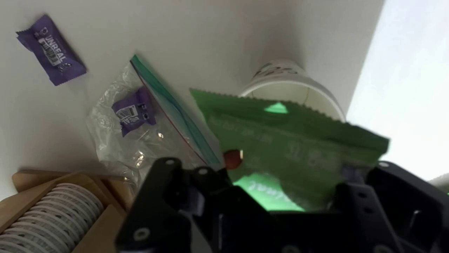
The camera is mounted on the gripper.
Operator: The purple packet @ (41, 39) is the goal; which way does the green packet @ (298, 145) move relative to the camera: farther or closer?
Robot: Farther
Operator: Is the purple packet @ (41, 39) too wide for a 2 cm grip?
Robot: Yes
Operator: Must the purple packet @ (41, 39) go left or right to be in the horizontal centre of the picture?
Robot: Right
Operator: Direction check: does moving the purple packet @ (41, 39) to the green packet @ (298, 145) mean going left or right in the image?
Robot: Right
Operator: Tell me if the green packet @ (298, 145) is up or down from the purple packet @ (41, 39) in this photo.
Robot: Down
